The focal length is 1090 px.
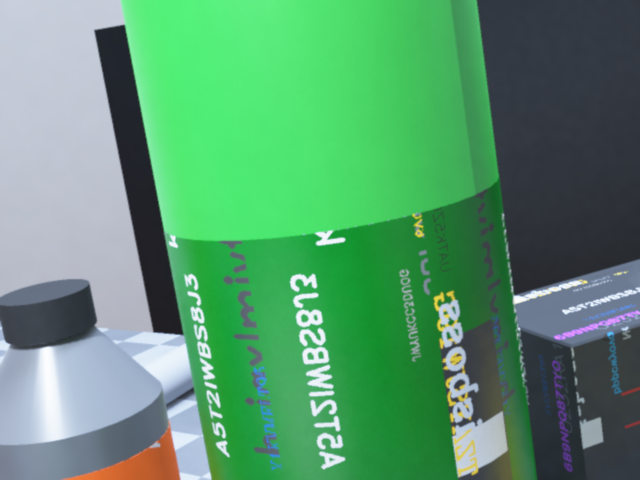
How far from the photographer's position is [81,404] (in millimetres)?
337

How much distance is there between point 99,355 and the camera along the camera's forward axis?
1.144 ft

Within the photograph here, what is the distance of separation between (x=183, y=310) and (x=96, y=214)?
115.07 inches

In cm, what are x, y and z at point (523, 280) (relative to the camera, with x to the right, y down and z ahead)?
(16.6, 3.3, 88.9)

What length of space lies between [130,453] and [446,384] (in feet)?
0.419

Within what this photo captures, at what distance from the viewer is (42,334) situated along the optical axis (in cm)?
34.1

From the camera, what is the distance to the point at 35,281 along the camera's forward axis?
10.080 feet

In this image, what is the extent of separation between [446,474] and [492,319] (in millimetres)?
39

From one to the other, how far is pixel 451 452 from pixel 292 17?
0.354 ft

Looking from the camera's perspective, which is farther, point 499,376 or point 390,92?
point 499,376

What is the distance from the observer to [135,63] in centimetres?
26.5

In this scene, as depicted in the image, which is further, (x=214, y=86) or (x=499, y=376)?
(x=499, y=376)

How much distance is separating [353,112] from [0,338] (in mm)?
654

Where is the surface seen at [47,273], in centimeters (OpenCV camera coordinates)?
(-77.1, 9.5, 308.6)

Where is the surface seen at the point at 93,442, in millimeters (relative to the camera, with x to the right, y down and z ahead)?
(-69, 62, 334)

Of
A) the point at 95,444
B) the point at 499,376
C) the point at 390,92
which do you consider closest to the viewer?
the point at 390,92

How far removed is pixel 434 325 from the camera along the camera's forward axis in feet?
0.830

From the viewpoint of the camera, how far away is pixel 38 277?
10.089 ft

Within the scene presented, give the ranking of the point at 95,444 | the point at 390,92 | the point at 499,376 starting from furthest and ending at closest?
1. the point at 95,444
2. the point at 499,376
3. the point at 390,92

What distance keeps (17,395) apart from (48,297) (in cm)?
3.2

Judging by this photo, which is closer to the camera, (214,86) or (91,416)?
(214,86)

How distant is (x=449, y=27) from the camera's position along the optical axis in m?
0.250

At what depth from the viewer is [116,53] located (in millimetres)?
1119
